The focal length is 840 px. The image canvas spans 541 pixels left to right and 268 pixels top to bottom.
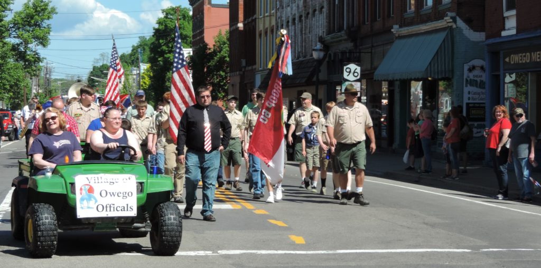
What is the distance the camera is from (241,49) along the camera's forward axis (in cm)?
6112

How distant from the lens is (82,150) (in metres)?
10.1

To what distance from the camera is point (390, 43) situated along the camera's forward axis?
31.8 meters

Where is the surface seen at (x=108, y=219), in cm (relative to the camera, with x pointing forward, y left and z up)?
(820, 157, -83)

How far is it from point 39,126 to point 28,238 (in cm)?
188

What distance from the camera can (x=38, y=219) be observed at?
7.95 meters

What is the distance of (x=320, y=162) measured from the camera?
16.0 metres

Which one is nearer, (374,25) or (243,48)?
(374,25)

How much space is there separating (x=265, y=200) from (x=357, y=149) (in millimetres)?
1897

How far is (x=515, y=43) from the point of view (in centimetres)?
2275

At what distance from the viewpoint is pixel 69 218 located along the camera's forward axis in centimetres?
830

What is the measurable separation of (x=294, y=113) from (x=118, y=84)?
9.56 metres

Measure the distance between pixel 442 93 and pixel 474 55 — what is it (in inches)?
68.7

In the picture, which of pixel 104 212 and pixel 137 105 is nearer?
pixel 104 212

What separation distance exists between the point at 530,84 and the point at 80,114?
12784mm

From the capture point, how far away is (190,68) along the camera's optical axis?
66.1 meters

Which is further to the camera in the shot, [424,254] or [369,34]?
[369,34]

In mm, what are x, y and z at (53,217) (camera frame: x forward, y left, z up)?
(8023, 2066, -796)

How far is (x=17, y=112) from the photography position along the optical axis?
56188 millimetres

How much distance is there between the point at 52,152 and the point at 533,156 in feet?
29.4

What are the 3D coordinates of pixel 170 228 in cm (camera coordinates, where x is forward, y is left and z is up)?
(828, 98, -92)

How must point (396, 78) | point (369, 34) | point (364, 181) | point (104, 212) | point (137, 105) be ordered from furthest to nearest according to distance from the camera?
point (369, 34) > point (396, 78) > point (364, 181) > point (137, 105) > point (104, 212)

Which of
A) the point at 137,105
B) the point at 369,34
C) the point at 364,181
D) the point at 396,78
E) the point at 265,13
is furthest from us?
the point at 265,13
